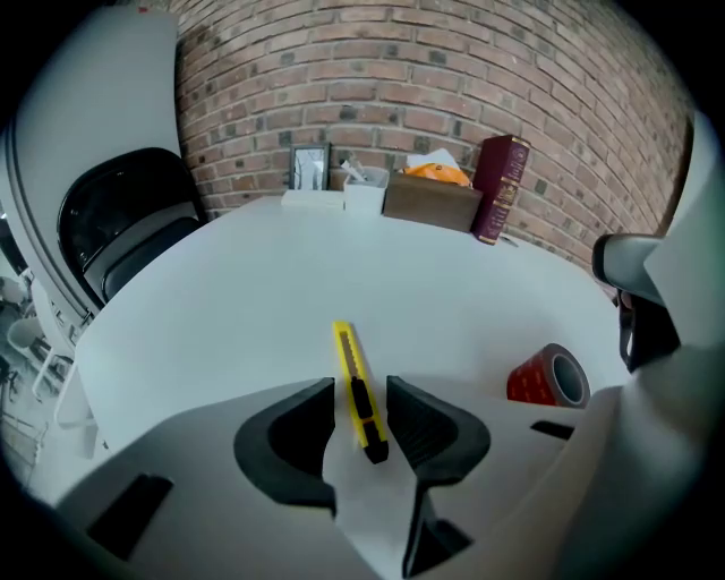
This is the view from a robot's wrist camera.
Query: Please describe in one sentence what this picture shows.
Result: A gripper with black jaws is positioned over a yellow utility knife on a white table, with a red and grey roll of tape to the right and a framed picture, containers and a dark red book near a brick wall.
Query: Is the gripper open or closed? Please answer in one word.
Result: Open
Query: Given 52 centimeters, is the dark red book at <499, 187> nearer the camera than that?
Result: Yes.
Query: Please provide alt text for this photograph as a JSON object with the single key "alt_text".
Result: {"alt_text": "A yellow utility knife and a roll of tape on a white table, with a dark red book and small containers beside a brick wall."}
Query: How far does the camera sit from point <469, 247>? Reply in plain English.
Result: Point <469, 247> appears at a camera distance of 29.9 centimeters.
